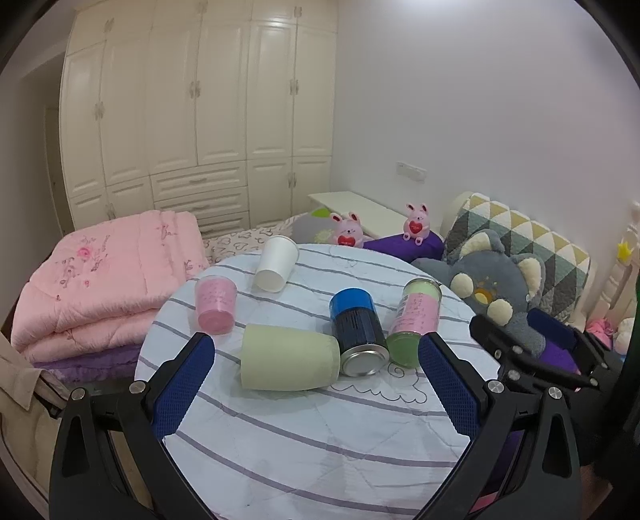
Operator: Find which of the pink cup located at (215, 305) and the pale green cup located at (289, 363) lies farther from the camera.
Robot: pink cup
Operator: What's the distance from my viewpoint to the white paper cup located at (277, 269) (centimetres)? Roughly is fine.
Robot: 40
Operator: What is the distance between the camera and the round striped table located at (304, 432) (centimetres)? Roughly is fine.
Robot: 21
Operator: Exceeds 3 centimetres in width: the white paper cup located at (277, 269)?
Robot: yep
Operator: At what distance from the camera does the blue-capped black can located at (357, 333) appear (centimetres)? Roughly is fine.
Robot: 27
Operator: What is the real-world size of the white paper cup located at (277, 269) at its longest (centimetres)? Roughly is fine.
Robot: 10
